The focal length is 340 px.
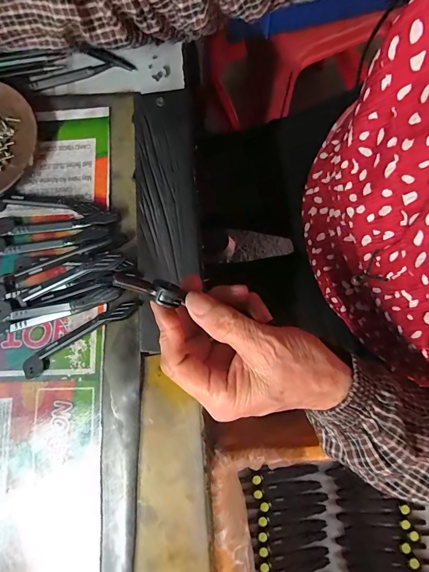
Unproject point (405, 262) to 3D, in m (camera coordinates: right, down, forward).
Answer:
(0.147, -0.018, 0.264)

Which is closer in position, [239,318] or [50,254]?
[239,318]

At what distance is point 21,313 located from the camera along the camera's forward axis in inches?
10.72

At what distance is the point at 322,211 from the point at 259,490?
0.45 meters

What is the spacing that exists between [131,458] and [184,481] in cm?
4.3

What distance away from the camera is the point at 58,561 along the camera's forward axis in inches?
10.00

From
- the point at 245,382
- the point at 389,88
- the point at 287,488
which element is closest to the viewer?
the point at 245,382

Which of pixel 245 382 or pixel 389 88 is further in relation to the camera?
pixel 389 88

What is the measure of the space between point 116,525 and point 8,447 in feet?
0.34

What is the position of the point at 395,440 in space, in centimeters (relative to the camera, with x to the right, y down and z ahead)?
(11.6, 9.8, 21.9)

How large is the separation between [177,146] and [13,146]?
0.478ft

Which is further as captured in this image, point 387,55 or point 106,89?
point 106,89

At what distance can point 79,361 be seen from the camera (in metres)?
0.28

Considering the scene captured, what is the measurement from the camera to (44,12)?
0.26 meters

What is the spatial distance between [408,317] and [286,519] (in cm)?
44.0

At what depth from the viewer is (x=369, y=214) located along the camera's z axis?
28.3 cm

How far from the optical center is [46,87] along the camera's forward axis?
32.5 cm

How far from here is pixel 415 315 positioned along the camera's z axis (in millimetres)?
270

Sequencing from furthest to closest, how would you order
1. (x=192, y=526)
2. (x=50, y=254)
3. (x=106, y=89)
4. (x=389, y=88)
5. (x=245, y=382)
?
(x=106, y=89) → (x=50, y=254) → (x=192, y=526) → (x=389, y=88) → (x=245, y=382)

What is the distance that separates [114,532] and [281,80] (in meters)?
0.67

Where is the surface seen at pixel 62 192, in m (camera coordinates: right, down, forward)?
(-0.135, -0.082, 0.304)

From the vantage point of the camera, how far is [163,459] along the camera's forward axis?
26.0 cm

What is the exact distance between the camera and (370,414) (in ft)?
0.73
